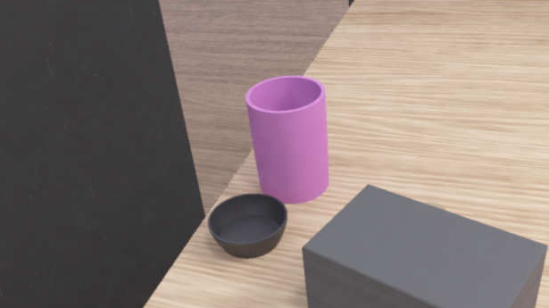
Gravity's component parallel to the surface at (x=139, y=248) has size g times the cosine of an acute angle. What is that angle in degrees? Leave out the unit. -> 0
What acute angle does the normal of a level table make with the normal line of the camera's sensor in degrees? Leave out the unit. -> 58
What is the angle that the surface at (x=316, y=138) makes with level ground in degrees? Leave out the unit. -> 89
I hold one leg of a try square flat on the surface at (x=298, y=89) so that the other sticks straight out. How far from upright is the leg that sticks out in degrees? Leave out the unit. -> 90
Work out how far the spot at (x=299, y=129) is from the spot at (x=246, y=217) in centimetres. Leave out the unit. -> 8
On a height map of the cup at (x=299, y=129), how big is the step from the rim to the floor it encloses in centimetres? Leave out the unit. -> 8
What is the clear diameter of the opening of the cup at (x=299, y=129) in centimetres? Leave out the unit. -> 5
